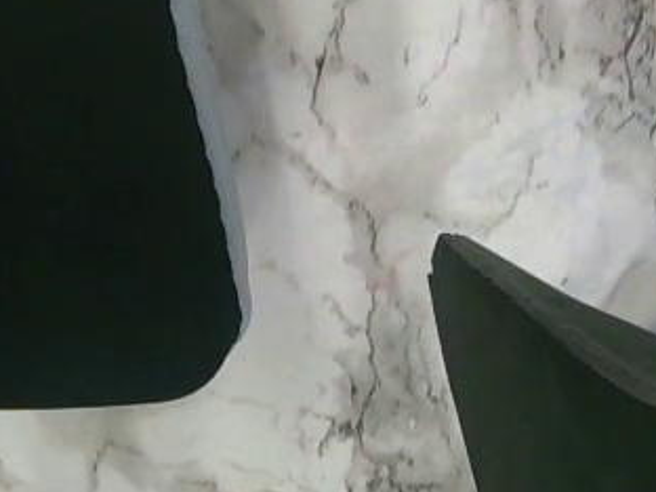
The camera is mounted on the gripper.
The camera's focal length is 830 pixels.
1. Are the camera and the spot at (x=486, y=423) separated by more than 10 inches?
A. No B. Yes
A
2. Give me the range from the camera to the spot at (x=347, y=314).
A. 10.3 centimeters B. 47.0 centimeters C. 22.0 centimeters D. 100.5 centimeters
C
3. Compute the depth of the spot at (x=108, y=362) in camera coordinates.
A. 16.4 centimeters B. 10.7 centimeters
A
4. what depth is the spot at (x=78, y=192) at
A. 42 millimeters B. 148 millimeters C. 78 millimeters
B
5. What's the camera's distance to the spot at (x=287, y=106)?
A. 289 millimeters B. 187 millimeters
B
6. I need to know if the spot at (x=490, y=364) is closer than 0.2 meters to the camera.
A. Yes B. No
A
